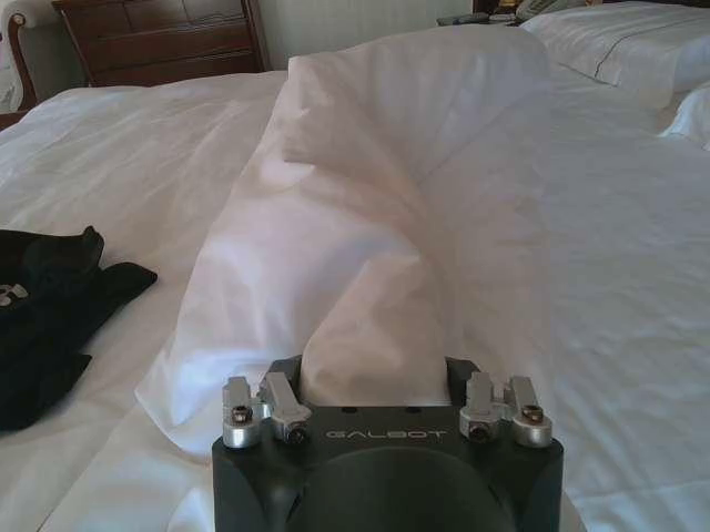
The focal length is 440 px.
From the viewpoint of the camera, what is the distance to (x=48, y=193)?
0.81 metres

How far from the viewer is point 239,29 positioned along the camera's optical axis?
2707 mm

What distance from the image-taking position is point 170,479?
1.113 feet

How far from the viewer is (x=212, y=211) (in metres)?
0.69

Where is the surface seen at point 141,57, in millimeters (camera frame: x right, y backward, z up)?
(-1328, -2738, 1357)

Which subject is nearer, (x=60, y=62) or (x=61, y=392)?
(x=61, y=392)

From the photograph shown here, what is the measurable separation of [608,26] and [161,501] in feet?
4.82

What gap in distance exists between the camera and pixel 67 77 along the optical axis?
283.1cm

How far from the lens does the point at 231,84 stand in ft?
4.48

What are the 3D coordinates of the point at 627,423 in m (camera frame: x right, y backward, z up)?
(0.235, -0.365, -0.131)

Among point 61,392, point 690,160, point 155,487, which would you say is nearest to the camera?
point 155,487

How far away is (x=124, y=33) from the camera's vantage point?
2660mm

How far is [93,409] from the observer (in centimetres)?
39.7

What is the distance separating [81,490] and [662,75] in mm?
1244

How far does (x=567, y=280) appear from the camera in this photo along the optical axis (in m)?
0.51

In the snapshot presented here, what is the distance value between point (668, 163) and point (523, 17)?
1.39 m

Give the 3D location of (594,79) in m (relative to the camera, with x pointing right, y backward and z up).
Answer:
(0.649, -1.146, 0.509)

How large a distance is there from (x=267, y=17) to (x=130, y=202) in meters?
2.89

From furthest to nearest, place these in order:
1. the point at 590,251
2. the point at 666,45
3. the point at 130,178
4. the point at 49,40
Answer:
the point at 49,40, the point at 666,45, the point at 130,178, the point at 590,251

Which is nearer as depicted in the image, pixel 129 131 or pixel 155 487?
pixel 155 487

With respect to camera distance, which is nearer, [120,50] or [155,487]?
[155,487]

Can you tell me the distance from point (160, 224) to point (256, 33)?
2524 millimetres

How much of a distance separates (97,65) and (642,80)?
3011 mm
